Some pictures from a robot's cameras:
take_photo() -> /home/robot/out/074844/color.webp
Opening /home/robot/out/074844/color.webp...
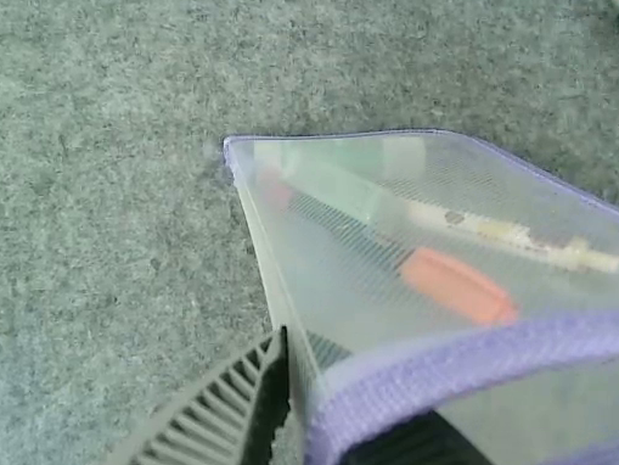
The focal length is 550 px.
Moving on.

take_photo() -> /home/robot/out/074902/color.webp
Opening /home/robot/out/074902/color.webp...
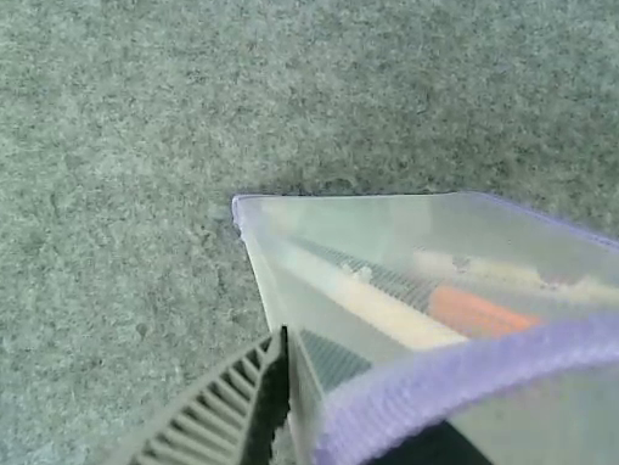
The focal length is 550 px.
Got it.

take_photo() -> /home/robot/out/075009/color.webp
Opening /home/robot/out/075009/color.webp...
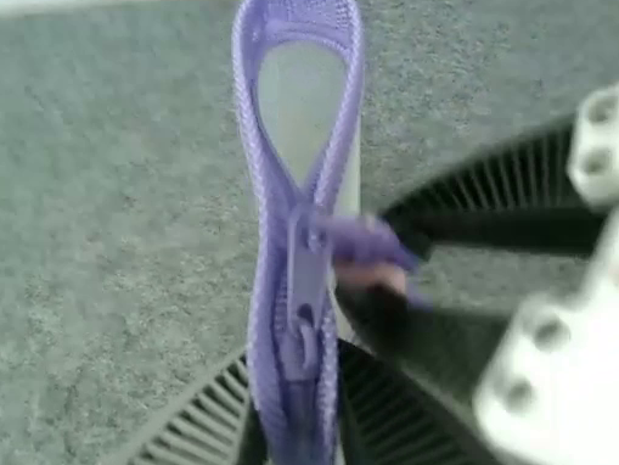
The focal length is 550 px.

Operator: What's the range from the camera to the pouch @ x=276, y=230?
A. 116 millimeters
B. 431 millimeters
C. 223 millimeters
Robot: A. 116 millimeters
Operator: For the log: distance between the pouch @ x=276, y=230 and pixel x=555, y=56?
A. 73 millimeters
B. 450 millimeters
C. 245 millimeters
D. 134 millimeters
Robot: B. 450 millimeters
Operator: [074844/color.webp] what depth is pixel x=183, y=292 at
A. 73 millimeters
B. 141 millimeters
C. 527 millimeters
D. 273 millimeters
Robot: D. 273 millimeters
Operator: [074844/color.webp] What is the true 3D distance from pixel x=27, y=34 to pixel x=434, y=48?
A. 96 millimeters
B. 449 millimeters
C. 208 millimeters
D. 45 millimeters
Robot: C. 208 millimeters
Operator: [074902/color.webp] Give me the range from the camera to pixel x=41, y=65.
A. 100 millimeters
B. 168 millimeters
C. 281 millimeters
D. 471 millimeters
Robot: C. 281 millimeters
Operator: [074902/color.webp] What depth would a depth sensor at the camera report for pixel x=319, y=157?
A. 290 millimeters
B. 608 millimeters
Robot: A. 290 millimeters
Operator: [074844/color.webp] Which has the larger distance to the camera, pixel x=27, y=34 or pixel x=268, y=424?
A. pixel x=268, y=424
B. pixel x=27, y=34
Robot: B. pixel x=27, y=34
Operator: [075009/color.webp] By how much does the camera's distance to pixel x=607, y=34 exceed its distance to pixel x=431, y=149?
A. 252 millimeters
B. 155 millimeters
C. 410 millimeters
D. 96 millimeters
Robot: D. 96 millimeters
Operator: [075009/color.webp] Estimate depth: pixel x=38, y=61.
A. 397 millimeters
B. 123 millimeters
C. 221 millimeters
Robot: A. 397 millimeters
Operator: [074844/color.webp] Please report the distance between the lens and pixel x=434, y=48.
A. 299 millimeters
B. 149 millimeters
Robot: A. 299 millimeters
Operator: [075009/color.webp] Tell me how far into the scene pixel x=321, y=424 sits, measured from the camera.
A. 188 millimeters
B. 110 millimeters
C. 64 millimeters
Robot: B. 110 millimeters
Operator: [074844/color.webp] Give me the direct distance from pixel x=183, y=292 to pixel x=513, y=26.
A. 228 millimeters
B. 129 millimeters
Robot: A. 228 millimeters
